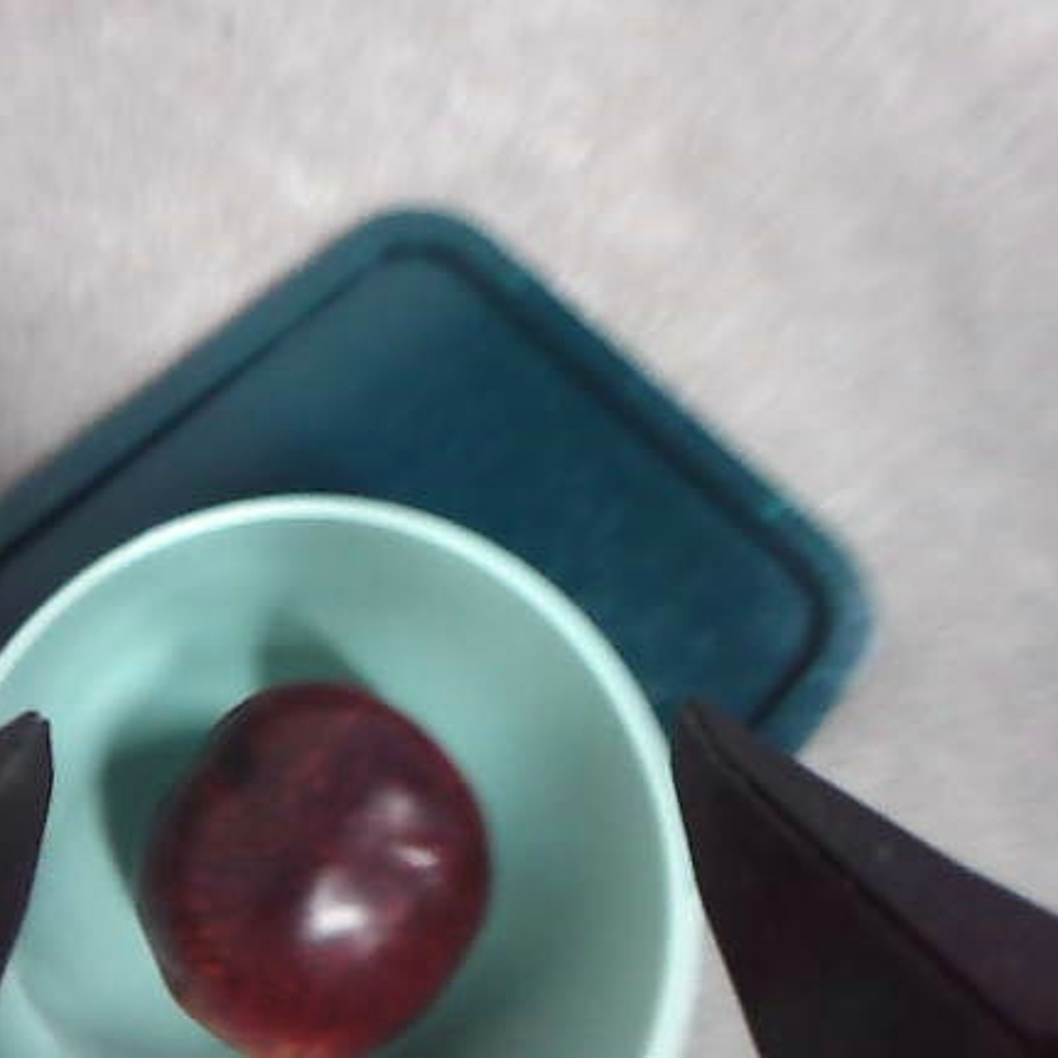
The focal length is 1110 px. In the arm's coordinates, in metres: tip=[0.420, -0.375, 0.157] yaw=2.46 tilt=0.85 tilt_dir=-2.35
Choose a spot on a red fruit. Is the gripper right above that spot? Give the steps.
Red fruit: at (312, 892)
Spot straight below the gripper: (334, 834)
Gap right in the picture ≈ -0.004 m
Gap up in the picture ≈ -0.008 m
Picture right, in the arm's axes = (cos(yaw), sin(yaw)) = (cos(2.46), sin(2.46)) = (-0.777, 0.630)
Picture up, in the arm's axes = (-sin(yaw), cos(yaw)) = (-0.630, -0.777)
Move = gap right × picture right + gap up × picture up = -0.004 × (-0.777, 0.630) + (-0.008) × (-0.630, -0.777) = (0.008, 0.004) m
Goal = tip + move = (0.420, -0.375) + (0.008, 0.004) = (0.428, -0.371) m
Length of the move = √(0.008² + 0.004²) = 0.009 m
Lined up (within 0.02 m)? 0.009 < 0.02, so yes
